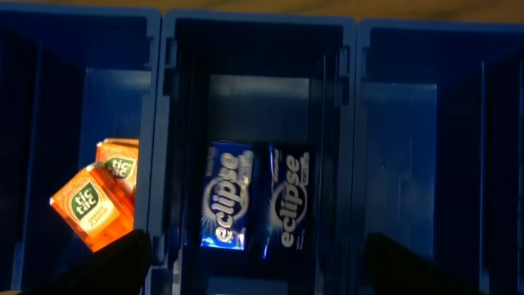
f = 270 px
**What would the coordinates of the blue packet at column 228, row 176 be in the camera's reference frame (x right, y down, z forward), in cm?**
(-2.3, 1.8, 18.8)

